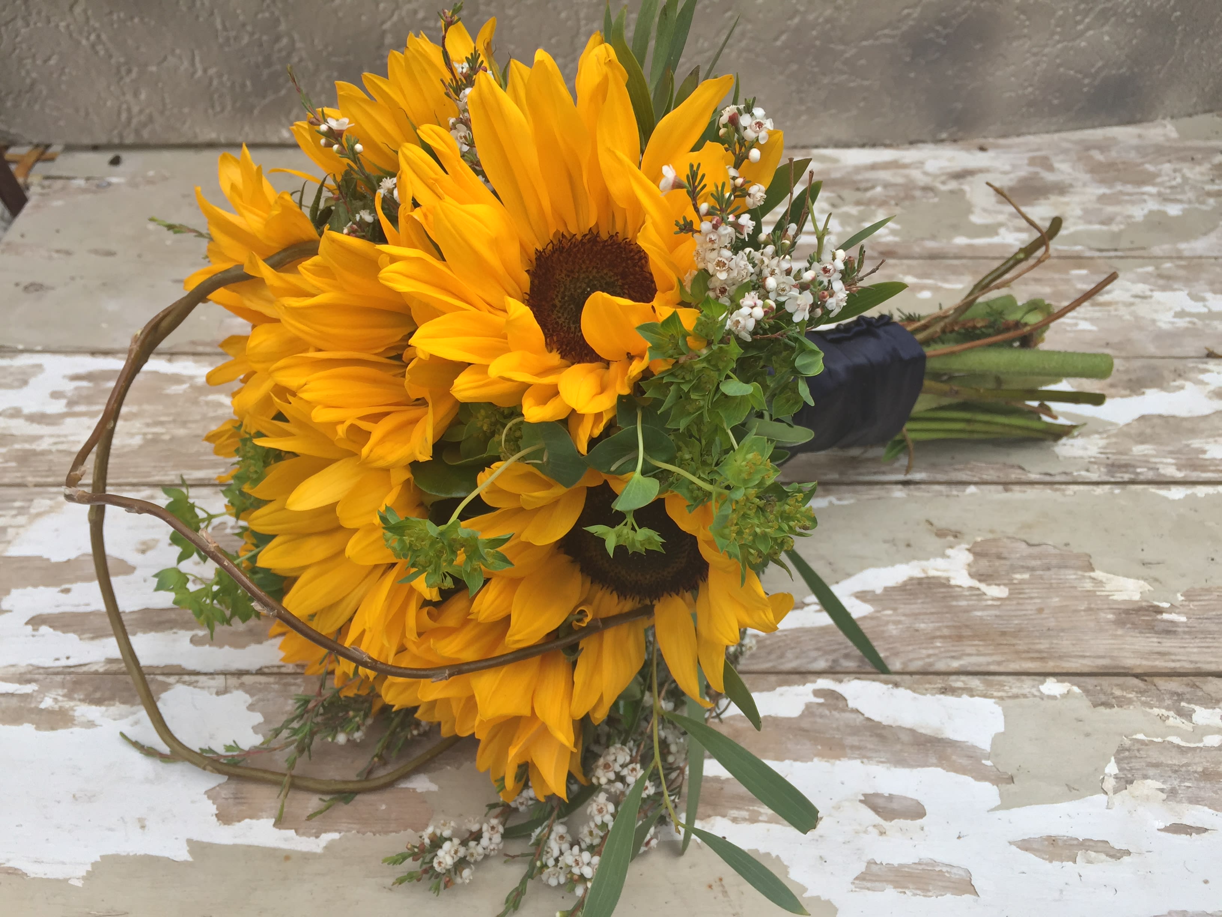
Give your best guess for how wide the yellow sunflower petal at (511, 160) is. (in centimeters) A rough figure will do.
=> about 2 cm
Give your best guess for how wide the sunflower at (554, 240) is. (in centimeters) A rough figure will do.
=> about 13 cm
The yellow sunflower petal at (511, 160) — real length? (in centimeters) A rough figure will do.
=> about 7 cm
distance camera the yellow sunflower petal at (511, 160)
(in centimeters) A rough figure will do.
=> about 40 cm
What depth would a depth sensor at the camera report for the sunflower at (554, 240)? (in centimeters) A rough figure will do.
=> about 42 cm
